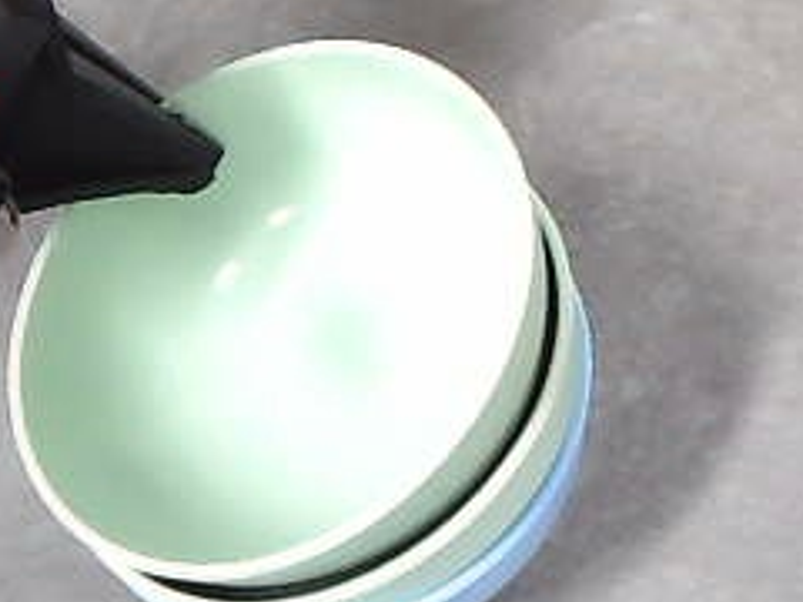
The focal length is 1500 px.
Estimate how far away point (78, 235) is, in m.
0.373
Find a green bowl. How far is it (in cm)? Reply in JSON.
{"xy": [272, 369], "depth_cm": 40.1}
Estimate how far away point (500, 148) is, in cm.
34.2
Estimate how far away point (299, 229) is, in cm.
40.0
